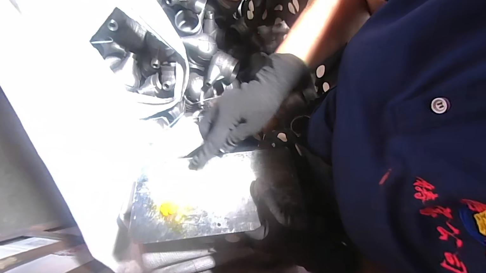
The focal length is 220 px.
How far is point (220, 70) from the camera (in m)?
0.678
